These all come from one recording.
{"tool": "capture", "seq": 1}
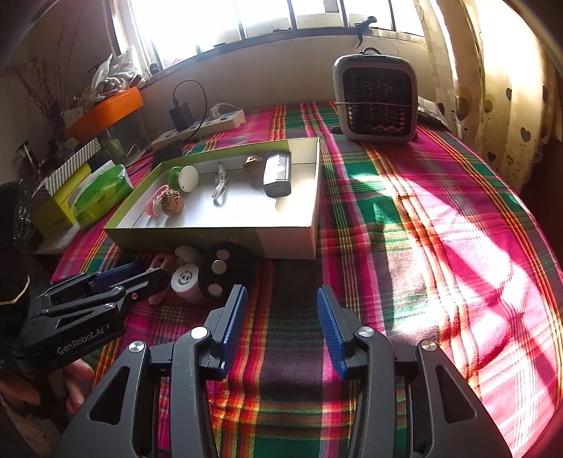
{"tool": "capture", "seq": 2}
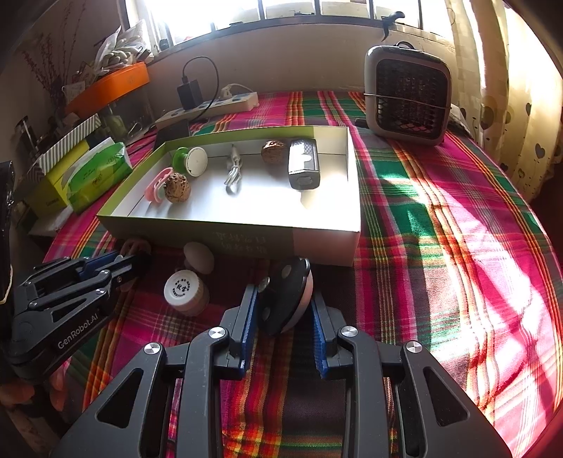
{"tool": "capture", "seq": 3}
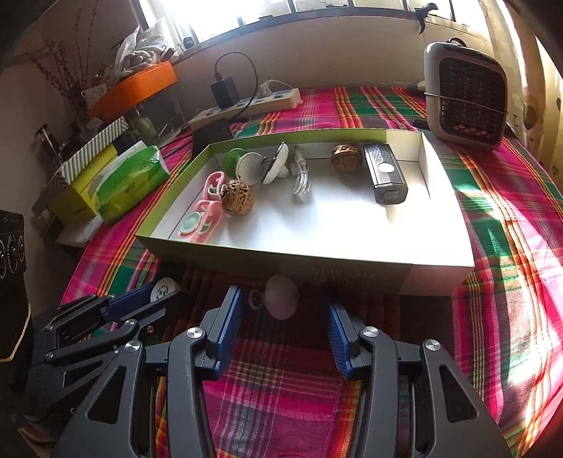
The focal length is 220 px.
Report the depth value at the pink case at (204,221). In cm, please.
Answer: About 17.3 cm.
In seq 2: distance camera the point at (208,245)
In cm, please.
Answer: About 14.8 cm.
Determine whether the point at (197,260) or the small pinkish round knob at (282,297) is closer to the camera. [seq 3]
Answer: The small pinkish round knob at (282,297).
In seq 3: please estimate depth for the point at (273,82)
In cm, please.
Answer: About 40.5 cm.
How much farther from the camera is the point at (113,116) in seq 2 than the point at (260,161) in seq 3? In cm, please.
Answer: 17.1 cm.
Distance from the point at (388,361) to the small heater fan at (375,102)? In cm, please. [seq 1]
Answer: About 29.0 cm.
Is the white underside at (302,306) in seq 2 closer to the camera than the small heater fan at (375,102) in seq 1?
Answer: Yes.
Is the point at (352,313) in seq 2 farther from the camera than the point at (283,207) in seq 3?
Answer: No.
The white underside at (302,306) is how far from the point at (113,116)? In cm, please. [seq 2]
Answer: About 64.0 cm.
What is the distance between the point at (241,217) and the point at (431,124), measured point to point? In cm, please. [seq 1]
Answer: About 42.3 cm.
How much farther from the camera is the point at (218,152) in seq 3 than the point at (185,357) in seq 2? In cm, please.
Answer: 17.8 cm.
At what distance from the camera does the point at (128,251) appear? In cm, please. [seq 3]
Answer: About 21.2 cm.
